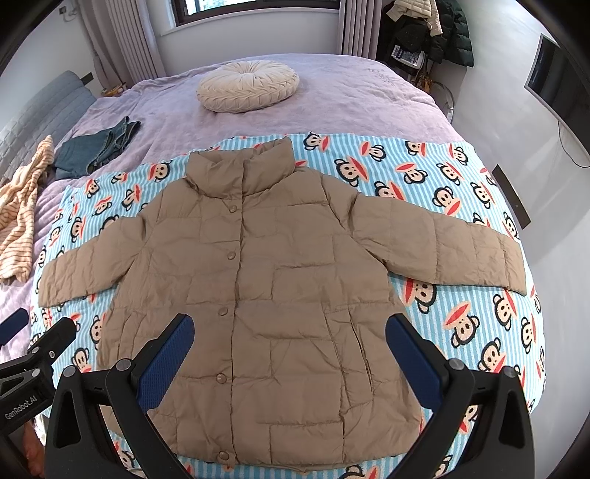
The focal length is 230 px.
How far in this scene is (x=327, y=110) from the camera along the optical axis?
0.601 meters

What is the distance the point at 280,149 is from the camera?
1.379 ft

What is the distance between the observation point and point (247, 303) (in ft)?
1.090

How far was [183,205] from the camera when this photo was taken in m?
0.423

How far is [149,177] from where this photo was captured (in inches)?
20.08

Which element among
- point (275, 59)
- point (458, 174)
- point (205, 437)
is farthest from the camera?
point (275, 59)

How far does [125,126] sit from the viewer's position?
0.630 meters

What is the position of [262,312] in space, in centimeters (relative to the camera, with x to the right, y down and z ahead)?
(-3.8, 9.0, 32.2)

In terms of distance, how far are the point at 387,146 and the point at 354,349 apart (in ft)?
1.663

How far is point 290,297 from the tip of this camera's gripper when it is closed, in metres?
0.206

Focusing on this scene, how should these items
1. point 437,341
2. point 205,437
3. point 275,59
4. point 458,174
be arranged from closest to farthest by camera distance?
point 205,437
point 437,341
point 458,174
point 275,59

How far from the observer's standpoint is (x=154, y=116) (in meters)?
0.708

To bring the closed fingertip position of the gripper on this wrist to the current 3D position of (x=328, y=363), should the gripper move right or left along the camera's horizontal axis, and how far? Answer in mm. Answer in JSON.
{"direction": "right", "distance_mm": 53}

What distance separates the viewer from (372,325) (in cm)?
30.4

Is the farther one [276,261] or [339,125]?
[339,125]

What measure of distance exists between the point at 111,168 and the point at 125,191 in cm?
21.7

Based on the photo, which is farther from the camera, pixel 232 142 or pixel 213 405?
pixel 232 142

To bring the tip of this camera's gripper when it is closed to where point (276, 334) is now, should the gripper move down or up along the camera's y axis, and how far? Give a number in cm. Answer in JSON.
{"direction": "down", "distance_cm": 7.9}

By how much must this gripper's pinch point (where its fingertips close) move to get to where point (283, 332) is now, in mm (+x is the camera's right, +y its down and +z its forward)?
(-8, 77, 174)

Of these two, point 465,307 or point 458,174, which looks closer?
point 465,307

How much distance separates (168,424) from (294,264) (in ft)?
1.096

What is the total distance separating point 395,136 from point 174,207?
602 millimetres

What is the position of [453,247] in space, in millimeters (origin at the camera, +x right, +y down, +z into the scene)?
(314, -7, 349)

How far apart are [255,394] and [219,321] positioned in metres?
0.120

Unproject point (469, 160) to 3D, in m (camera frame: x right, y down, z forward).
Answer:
(0.525, -0.264, 0.460)

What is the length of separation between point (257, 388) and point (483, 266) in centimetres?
45.9

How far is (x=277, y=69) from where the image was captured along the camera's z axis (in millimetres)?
598
